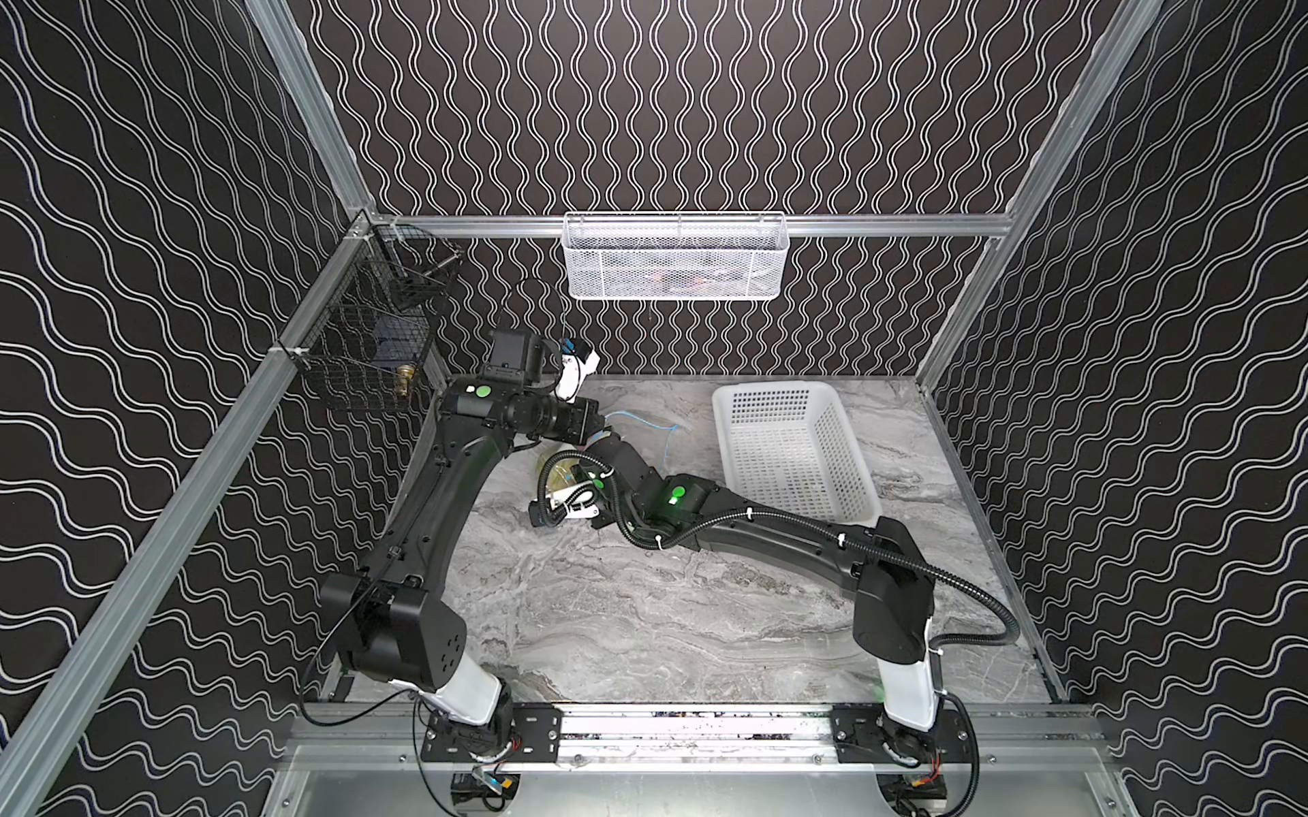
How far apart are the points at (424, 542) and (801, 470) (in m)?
0.791
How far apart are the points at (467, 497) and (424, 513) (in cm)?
4.9
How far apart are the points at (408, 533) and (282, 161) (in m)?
0.656
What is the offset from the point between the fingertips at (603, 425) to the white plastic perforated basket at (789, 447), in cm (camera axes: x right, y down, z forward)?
36.9, 4.3, 30.2
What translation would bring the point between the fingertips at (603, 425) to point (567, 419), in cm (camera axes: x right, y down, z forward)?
-3.8, -0.7, -10.3
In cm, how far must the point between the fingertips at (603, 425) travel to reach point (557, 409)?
12.9
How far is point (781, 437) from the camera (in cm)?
111.3
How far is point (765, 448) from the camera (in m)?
1.095
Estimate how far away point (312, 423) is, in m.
0.807
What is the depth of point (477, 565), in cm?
93.3
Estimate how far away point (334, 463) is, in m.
0.862
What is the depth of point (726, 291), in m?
0.927
